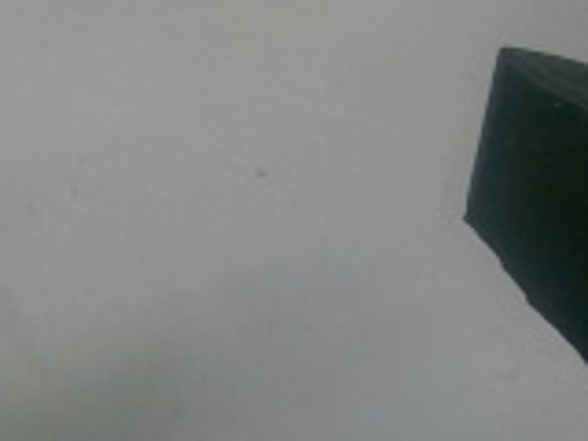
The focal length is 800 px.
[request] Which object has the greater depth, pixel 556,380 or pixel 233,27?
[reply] Pixel 233,27, I'd say.
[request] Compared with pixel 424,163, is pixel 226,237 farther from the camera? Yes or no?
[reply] no
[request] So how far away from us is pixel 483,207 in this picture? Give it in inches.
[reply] It's about 4.3 in away.
